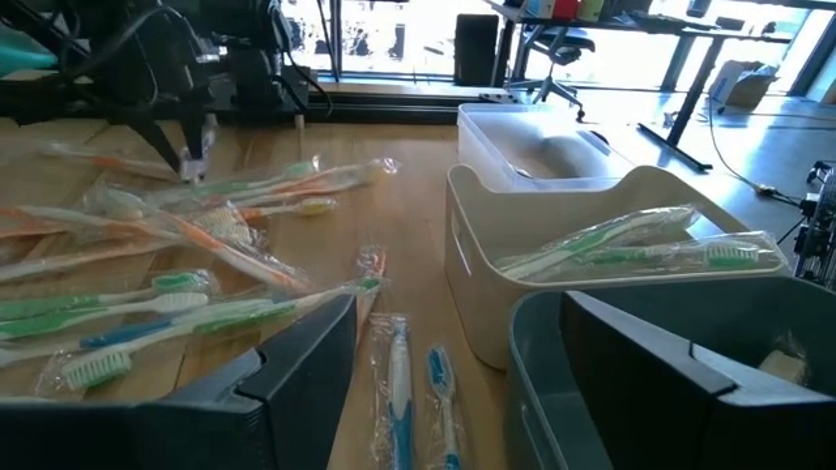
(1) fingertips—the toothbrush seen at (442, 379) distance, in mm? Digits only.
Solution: 154
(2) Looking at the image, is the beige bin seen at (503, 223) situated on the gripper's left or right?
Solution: right
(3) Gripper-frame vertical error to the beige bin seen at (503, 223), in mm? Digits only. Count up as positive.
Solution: -61
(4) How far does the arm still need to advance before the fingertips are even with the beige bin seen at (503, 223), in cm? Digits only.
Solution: 24.1
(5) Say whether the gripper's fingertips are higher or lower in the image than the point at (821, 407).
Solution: higher
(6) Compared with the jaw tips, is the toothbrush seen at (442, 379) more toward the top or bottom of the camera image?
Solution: bottom
